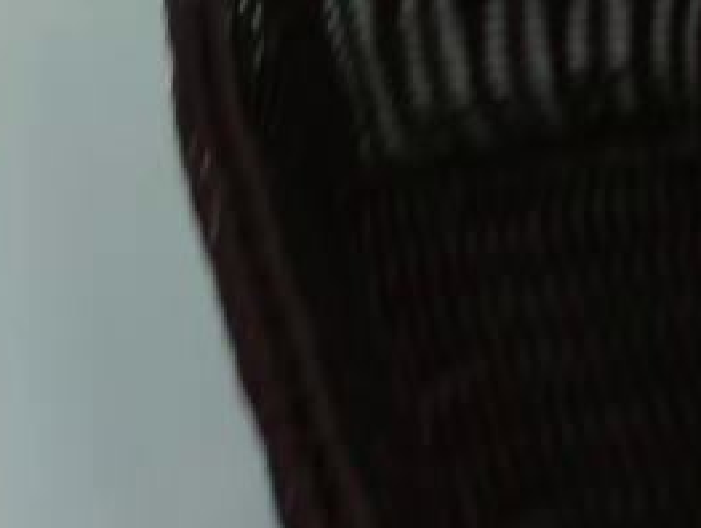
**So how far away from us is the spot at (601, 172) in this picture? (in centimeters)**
44.7 centimeters

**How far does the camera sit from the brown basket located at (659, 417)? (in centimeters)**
40.5 centimeters

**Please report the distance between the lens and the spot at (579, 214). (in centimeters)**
43.8 centimeters

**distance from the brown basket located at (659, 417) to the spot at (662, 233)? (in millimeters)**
55 millimeters

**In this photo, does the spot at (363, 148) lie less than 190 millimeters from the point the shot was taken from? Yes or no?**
no

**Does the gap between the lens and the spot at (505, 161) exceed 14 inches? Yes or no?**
yes

